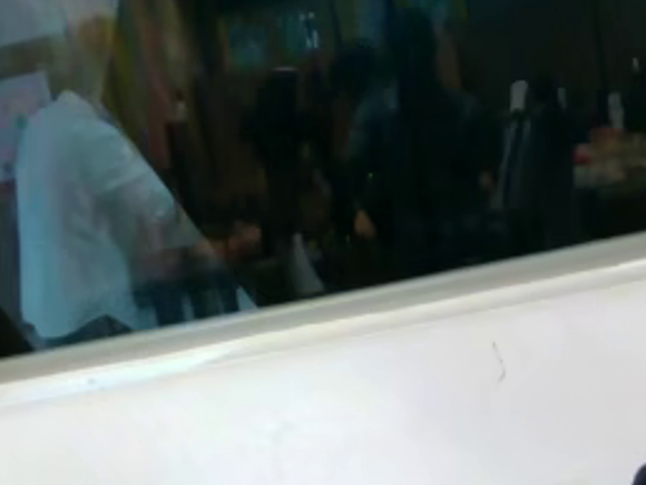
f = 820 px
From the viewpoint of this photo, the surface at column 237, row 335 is 70.3 cm away.
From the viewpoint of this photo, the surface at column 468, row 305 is 69.7 cm away.
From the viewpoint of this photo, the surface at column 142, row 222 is 69.8 cm away.
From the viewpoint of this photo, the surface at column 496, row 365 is 70.7 cm away.
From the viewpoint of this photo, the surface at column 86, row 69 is 67.0 cm away.
